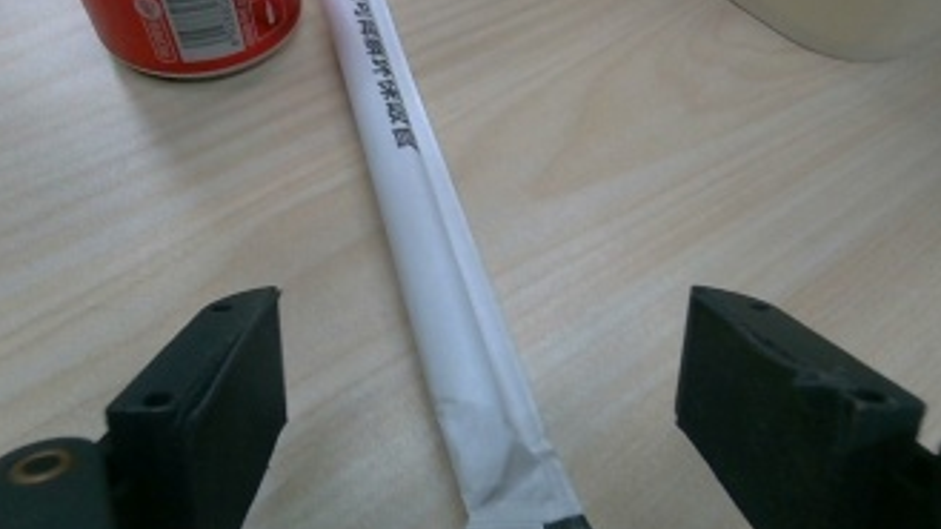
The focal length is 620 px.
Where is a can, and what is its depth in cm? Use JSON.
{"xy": [190, 4], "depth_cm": 14.5}
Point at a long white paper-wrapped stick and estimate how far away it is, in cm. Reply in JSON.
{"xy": [527, 524], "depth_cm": 10.9}
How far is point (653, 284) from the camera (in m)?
0.140
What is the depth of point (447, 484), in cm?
11.5
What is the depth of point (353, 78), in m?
0.160
